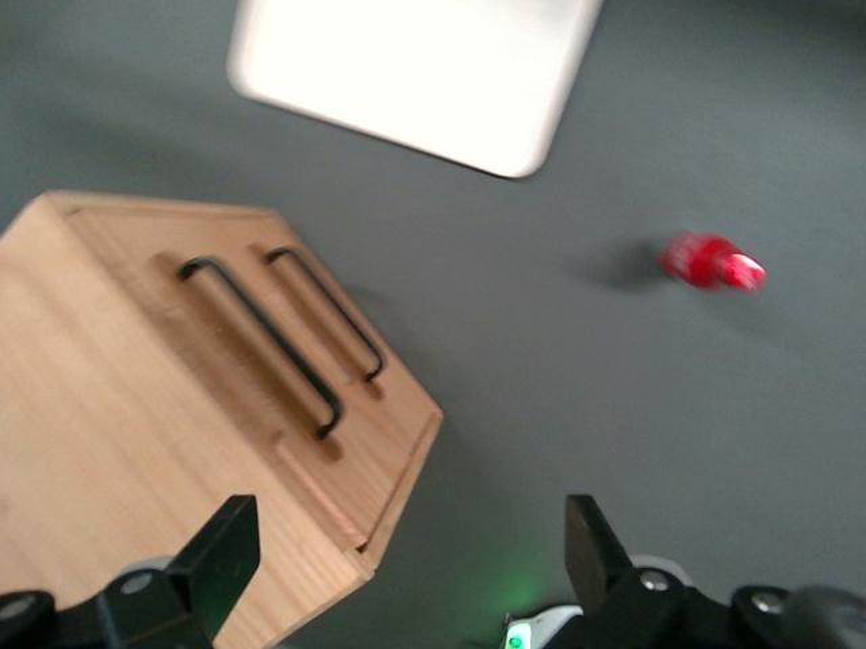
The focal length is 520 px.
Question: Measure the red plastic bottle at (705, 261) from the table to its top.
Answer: 16.0 centimetres

